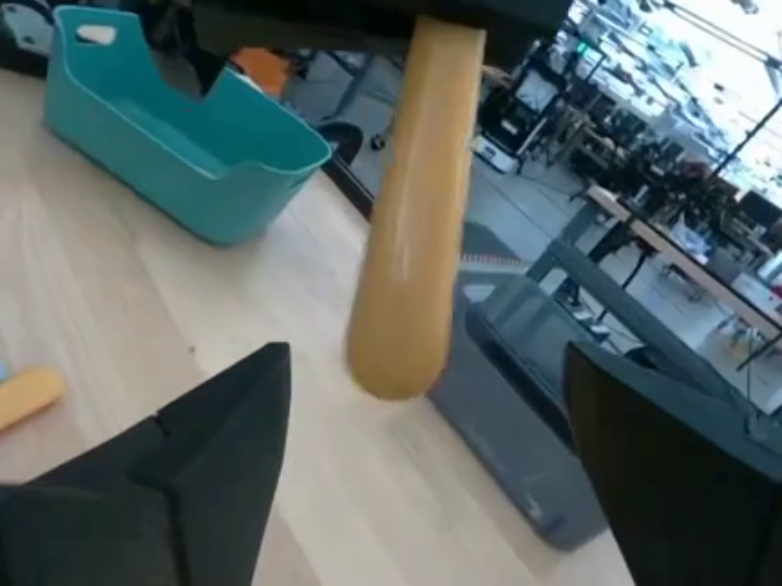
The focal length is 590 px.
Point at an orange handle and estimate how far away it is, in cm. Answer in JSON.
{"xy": [399, 317], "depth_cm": 8.4}
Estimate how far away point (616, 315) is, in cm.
268.1
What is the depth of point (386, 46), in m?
0.129
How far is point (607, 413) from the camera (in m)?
0.090
